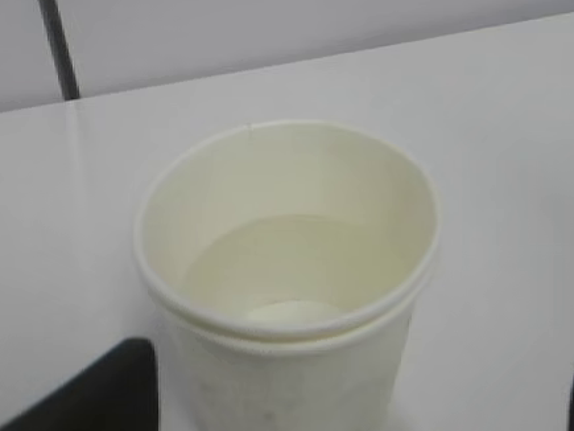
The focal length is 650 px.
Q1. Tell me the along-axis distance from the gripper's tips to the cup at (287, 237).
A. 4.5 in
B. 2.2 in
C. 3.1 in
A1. C. 3.1 in

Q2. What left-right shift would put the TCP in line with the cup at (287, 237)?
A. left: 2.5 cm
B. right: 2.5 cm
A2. A. left: 2.5 cm

